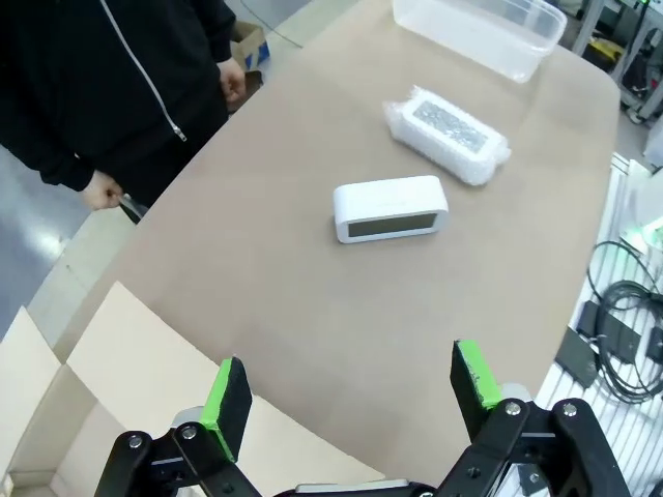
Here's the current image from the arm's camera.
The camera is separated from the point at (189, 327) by 458 mm.
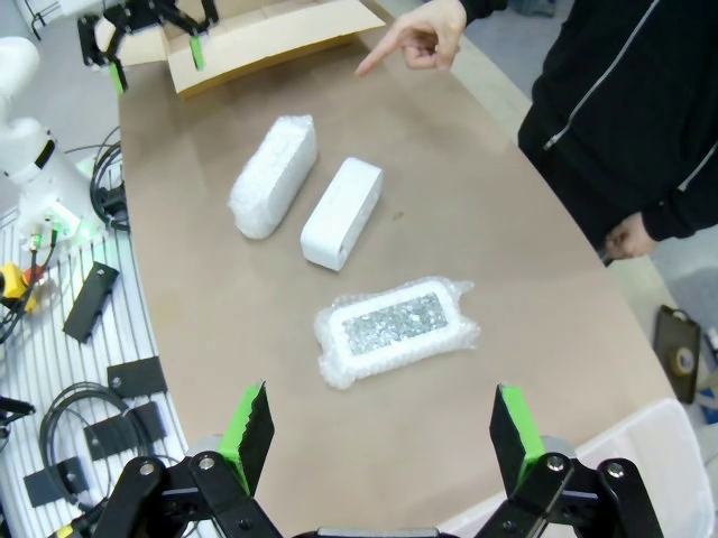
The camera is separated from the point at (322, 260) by 481 mm.
